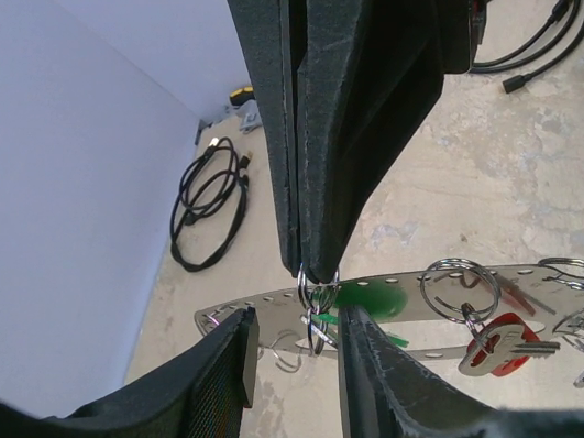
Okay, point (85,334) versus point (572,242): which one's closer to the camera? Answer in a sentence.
Point (572,242) is in front.

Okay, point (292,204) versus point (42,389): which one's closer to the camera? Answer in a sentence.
Point (292,204) is in front.

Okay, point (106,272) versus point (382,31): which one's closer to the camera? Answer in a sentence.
Point (382,31) is in front.

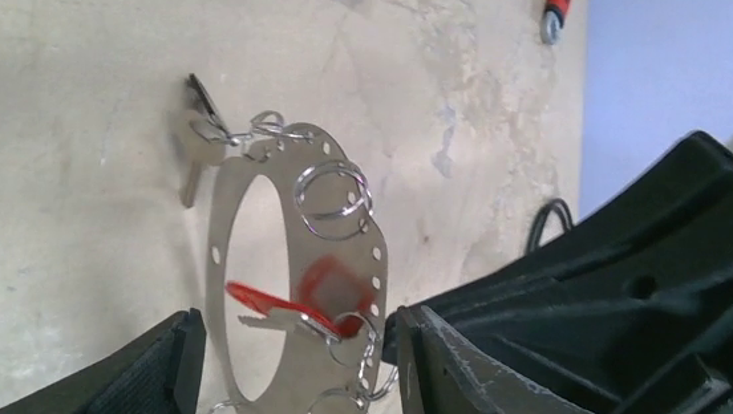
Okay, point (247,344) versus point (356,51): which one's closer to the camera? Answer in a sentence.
Point (247,344) is in front.

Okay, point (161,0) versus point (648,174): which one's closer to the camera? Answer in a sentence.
Point (648,174) is in front.

